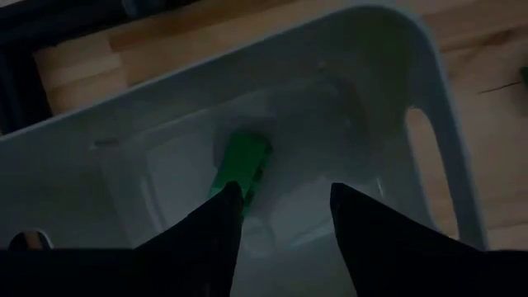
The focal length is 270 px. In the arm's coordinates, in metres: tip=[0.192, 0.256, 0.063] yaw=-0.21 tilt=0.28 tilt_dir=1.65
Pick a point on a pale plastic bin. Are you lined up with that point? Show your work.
Pale plastic bin: at (429, 98)
Where the gripper would land: (290, 173)
Offset right in the image ≈ 0.047 m
Offset up in the image ≈ 0.039 m
Image right, in the arm's axes = (cos(yaw), sin(yaw)) = (cos(-0.21), sin(-0.21)) = (0.978, -0.208)
Image up, in the arm's axes = (-sin(yaw), cos(yaw)) = (0.208, 0.978)
Move = offset right · image right + offset up · image up = 0.047 · (0.978, -0.208) + 0.039 · (0.208, 0.978) = (0.054, 0.028) m
New position = tip + move = (0.192, 0.256) + (0.054, 0.028) = (0.246, 0.284) m
Length of the move = √(0.054² + 0.028²) = 0.061 m
Lined up (within 0.02 m)? 0.061 ≥ 0.02, so no
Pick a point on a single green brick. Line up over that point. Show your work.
Single green brick: at (240, 163)
Where the gripper would land: (290, 173)
Offset right in the image ≈ -0.027 m
Offset up in the image ≈ 0.010 m
Image right, in the arm's axes = (cos(yaw), sin(yaw)) = (cos(-0.21), sin(-0.21)) = (0.978, -0.208)
Image up, in the arm's axes = (-sin(yaw), cos(yaw)) = (0.208, 0.978)
Move = offset right · image right + offset up · image up = -0.027 · (0.978, -0.208) + 0.010 · (0.208, 0.978) = (-0.024, 0.015) m
New position = tip + move = (0.192, 0.256) + (-0.024, 0.015) = (0.168, 0.271) m
Length of the move = √((-0.024)² + 0.015²) = 0.028 m
Lined up before the move (within 0.02 m)? 0.028 ≥ 0.02, so no
